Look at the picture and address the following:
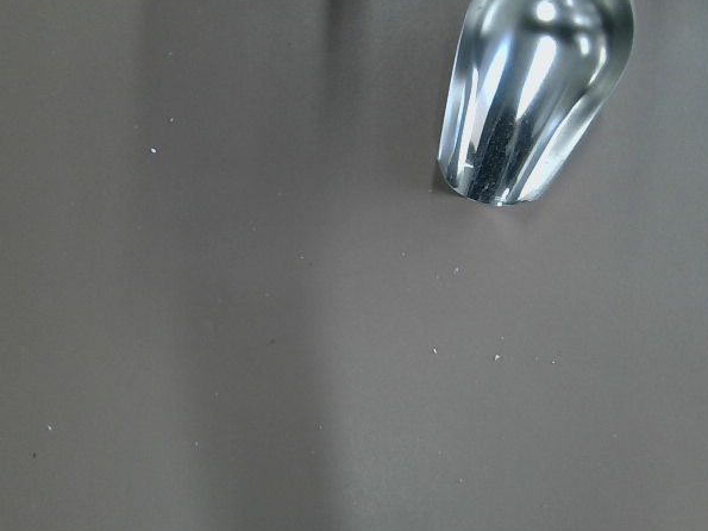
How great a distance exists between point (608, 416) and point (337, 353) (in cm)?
18.4

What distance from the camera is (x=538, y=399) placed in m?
0.363

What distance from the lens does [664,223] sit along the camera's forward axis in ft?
1.163

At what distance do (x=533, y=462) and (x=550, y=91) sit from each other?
239 millimetres

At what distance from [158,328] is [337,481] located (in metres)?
0.157

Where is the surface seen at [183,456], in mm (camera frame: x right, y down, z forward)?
(-114, 128, 373)

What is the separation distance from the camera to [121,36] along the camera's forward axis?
1.177ft

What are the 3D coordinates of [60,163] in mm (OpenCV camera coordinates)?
(-193, -67, 364)

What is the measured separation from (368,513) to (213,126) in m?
0.277

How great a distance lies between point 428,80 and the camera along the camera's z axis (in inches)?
13.96

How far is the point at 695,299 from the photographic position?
1.169ft

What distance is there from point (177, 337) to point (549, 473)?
0.263 m

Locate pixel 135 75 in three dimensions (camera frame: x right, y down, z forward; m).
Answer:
(-0.143, -0.124, 0.360)

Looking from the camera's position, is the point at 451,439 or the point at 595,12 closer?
the point at 595,12

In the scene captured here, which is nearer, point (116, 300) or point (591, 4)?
point (591, 4)

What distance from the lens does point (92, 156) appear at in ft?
1.193

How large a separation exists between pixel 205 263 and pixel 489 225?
0.619 feet

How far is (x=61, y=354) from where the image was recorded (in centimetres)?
37.1

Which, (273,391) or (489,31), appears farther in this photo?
(273,391)

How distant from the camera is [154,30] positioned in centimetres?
35.8

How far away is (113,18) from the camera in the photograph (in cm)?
35.8
